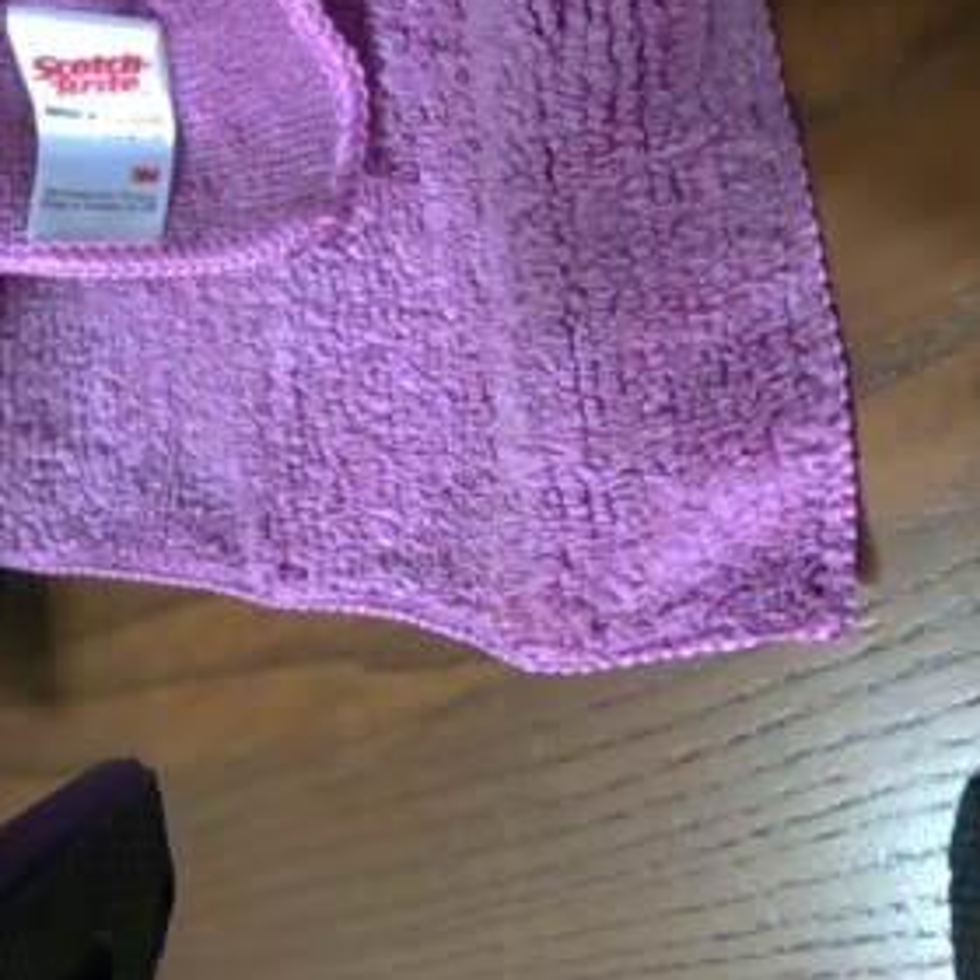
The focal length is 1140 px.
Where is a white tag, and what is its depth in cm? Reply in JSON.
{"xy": [89, 57], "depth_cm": 15.9}
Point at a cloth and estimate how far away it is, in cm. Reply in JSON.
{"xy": [446, 393], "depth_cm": 15.9}
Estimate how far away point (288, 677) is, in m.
0.203
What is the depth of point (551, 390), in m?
0.148
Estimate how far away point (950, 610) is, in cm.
13.4
